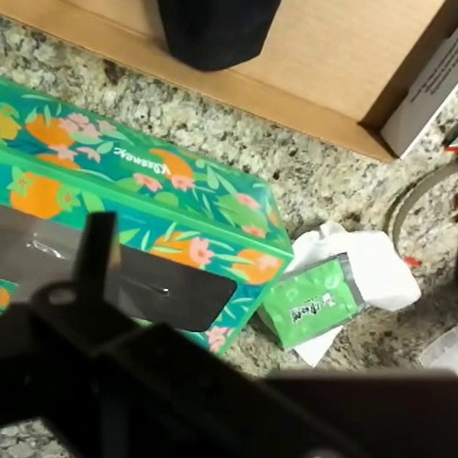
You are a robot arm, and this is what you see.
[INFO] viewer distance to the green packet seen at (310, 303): 51.8 centimeters
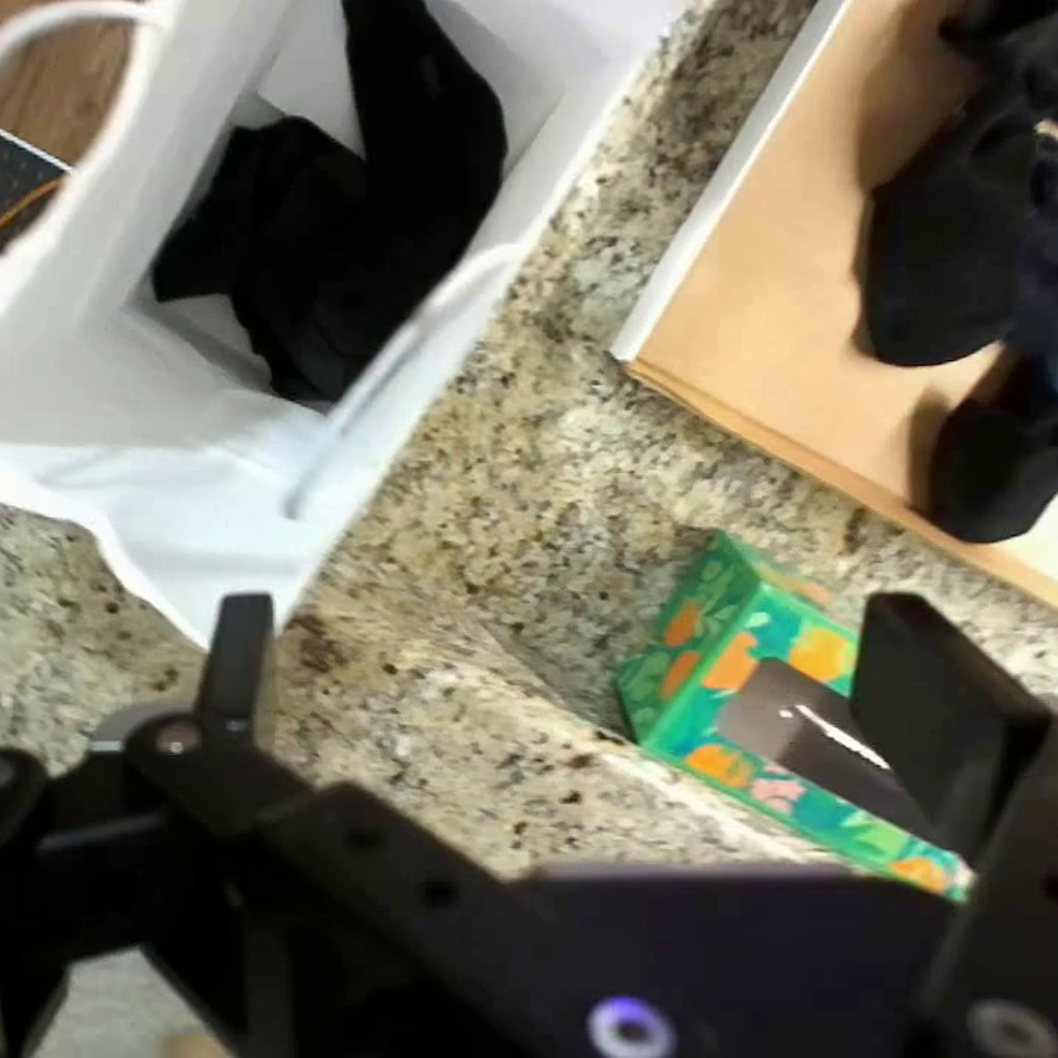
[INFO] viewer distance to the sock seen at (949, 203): 57.6 centimeters
